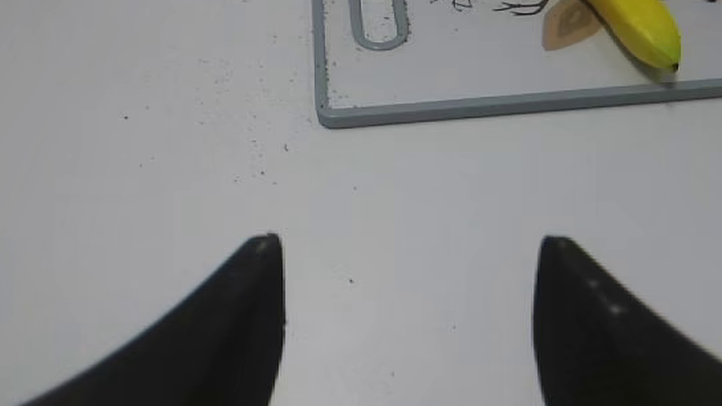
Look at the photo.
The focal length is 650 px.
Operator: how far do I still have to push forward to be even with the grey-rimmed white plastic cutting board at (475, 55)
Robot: Still 340 mm.
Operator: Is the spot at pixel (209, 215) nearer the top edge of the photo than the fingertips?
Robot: Yes.
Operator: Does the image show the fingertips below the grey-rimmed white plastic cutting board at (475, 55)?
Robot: Yes.
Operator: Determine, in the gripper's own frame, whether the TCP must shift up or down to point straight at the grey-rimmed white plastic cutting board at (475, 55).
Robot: It's down.
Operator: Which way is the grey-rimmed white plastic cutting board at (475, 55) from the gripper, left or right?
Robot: Hmm, right.
